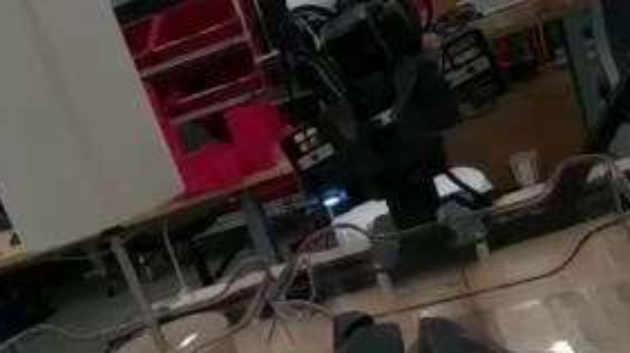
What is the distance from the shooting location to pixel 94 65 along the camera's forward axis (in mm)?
642

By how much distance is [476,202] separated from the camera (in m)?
0.799

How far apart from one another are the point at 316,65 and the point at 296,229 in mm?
2595

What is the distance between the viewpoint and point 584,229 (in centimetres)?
71.9

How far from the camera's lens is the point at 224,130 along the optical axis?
2.442m

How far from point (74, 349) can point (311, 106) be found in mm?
418

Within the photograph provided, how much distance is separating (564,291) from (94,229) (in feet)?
1.332

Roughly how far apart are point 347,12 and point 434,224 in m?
0.266

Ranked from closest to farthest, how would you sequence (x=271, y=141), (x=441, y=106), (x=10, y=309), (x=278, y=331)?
(x=441, y=106)
(x=278, y=331)
(x=271, y=141)
(x=10, y=309)

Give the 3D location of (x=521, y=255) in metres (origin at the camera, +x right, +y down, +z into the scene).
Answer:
(0.208, 0.080, 0.712)

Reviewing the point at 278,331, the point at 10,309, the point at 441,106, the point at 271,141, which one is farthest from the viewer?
the point at 10,309

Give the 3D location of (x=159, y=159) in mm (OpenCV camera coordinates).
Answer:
(-143, -14, 682)

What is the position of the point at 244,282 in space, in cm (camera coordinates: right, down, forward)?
(-8.8, 13.4, 91.1)

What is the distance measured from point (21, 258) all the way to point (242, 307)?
1.828 m

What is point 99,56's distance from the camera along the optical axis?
649mm

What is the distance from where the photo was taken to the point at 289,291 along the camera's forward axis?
81.1 cm

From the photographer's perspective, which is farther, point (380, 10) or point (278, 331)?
point (278, 331)

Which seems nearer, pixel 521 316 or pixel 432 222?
pixel 521 316

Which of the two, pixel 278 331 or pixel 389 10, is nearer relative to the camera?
pixel 389 10

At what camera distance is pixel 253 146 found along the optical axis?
7.668ft

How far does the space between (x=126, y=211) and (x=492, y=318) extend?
1.080ft

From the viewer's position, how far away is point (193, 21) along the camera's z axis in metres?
3.763

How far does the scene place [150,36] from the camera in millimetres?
3769
